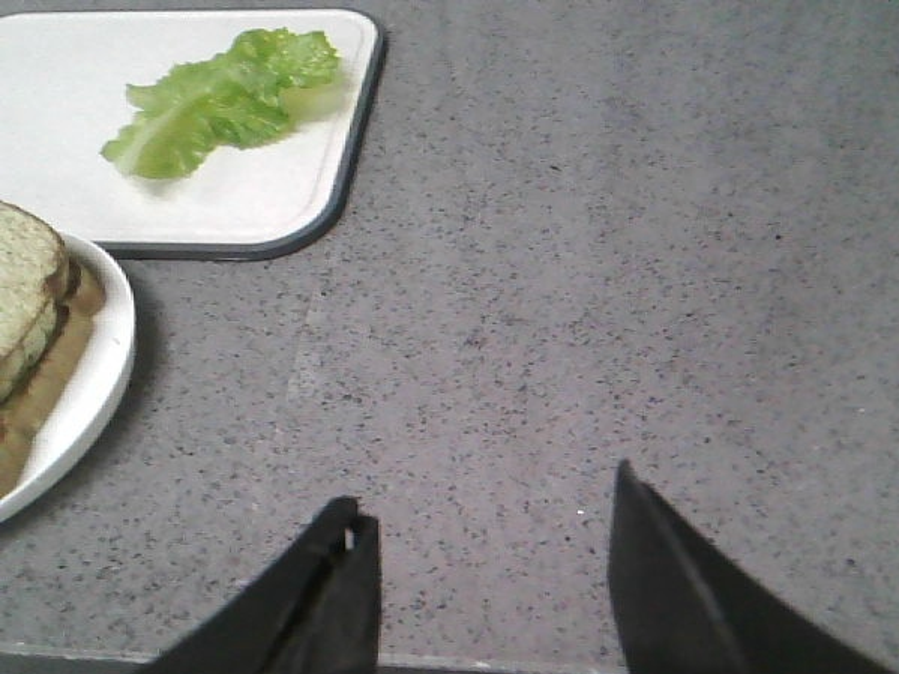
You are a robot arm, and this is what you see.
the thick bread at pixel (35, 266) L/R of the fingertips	left
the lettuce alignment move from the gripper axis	left 15.6 cm; up 5.2 cm
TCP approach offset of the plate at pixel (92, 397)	20.5 cm
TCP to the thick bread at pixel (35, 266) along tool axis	23.0 cm
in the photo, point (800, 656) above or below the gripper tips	below
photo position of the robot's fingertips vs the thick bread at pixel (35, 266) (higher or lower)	lower
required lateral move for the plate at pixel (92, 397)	left
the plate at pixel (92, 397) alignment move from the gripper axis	left 17.6 cm; down 6.9 cm
